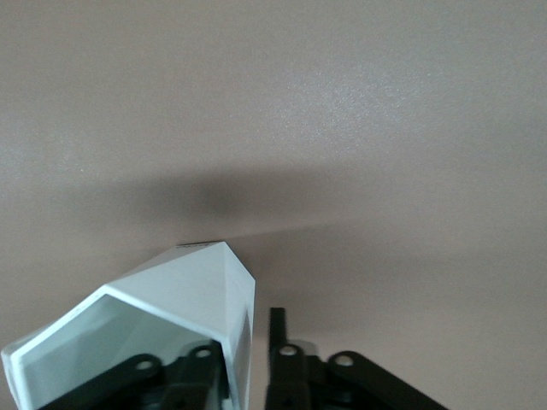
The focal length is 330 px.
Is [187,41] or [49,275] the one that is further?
[49,275]

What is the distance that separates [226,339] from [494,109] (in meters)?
0.180

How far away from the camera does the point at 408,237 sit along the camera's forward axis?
0.194 metres

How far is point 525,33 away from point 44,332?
0.845ft

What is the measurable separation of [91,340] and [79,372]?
0.042 feet

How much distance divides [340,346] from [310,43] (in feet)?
0.595

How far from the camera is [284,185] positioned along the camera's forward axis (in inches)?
7.64

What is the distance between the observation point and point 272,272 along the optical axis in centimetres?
20.4

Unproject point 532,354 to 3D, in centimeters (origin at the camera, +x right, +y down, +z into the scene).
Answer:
(15.6, 9.0, 19.9)

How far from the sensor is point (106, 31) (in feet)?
0.607

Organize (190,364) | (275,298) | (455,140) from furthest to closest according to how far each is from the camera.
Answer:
1. (275,298)
2. (455,140)
3. (190,364)

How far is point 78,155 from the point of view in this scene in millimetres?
199

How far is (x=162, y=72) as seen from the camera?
0.187 metres

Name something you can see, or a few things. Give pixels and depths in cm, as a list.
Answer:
- cup (184,290): 13.0 cm

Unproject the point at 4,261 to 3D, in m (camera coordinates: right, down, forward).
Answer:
(-0.178, 0.037, 0.215)

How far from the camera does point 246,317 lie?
16.1 cm

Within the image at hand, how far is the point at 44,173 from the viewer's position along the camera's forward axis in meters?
0.203
